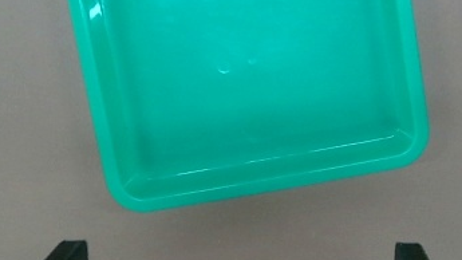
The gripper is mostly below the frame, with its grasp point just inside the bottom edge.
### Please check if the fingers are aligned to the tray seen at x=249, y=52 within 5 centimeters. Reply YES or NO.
YES

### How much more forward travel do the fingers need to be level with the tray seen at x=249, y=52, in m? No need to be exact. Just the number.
0.38

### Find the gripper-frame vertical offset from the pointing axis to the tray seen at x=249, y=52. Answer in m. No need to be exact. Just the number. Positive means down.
-0.03

